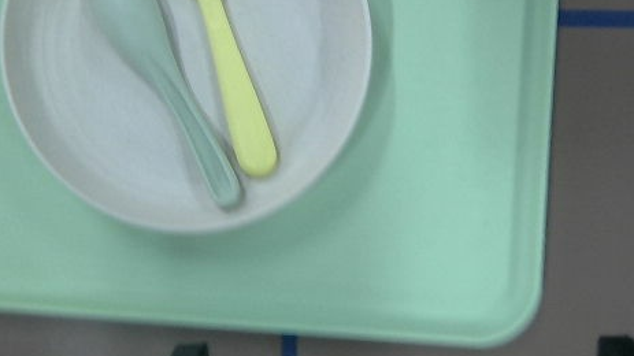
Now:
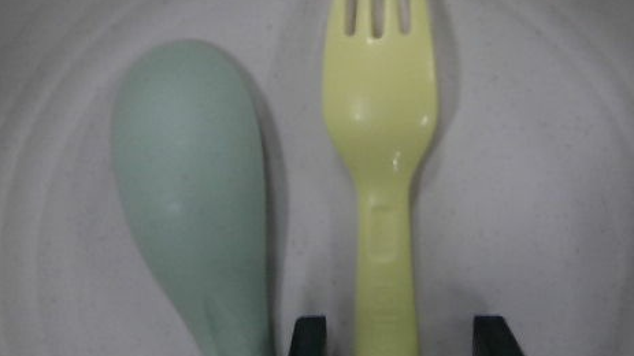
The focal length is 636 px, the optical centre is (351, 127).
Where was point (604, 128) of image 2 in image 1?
out of view
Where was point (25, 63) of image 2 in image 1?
out of view
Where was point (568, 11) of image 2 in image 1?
out of view
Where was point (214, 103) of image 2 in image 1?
out of view
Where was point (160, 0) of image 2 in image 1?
out of view
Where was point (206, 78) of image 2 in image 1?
out of view
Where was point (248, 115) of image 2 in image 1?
out of view
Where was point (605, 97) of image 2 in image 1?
out of view
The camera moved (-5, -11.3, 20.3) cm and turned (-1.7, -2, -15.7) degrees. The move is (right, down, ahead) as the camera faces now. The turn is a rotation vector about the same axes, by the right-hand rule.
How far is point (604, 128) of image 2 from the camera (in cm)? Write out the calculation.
Match in image 1: out of view, so can't triangulate
Depth by eye: about 14.8 cm
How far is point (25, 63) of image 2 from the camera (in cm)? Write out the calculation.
Match in image 1: out of view, so can't triangulate
Depth by eye: about 14.8 cm
